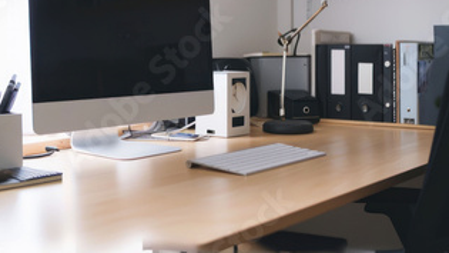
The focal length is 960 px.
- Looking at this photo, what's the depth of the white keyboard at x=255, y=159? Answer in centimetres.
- Approximately 193.7 centimetres.
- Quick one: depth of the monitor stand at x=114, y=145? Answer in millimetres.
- The monitor stand at x=114, y=145 sits about 2122 millimetres away.
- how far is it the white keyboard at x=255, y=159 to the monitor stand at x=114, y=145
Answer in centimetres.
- ~34.8 centimetres
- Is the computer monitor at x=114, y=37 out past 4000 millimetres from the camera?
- no
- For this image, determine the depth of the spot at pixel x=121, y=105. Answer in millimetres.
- About 1970 millimetres from the camera.
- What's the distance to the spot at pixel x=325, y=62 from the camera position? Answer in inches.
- About 106.1 inches from the camera.
